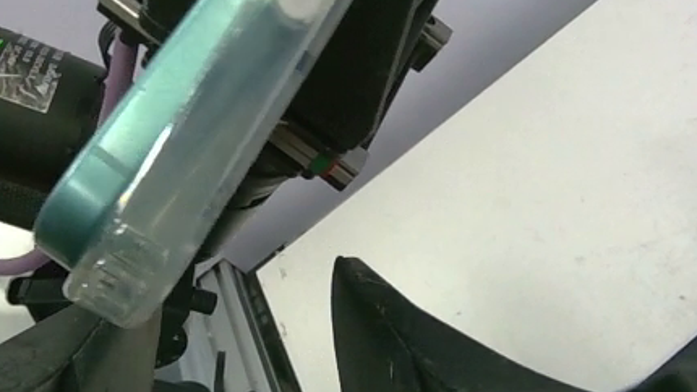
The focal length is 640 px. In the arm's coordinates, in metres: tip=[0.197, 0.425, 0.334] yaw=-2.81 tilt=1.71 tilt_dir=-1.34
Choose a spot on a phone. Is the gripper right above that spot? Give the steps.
Phone: pixel (127, 217)
Where the gripper would land: below the image
Offset right in the image ≈ 0.024 m
Offset up in the image ≈ -0.045 m, after correcting for the viewing angle (in raw pixels, the point is above the landing spot)
Image right, in the arm's axes = (cos(yaw), sin(yaw)) = (cos(-2.81), sin(-2.81)) = (-0.946, -0.326)
Image up, in the arm's axes = (-sin(yaw), cos(yaw)) = (0.326, -0.946)
Move = offset right × image right + offset up × image up = 0.024 × (-0.946, -0.326) + (-0.045) × (0.326, -0.946) = (-0.037, 0.035) m
Goal = tip + move = (0.197, 0.425) + (-0.037, 0.035) = (0.160, 0.460) m
Distance to move = √((-0.037)² + 0.035²) = 0.051 m
Lined up (within 0.02 m)? 0.051 ≥ 0.02, so no
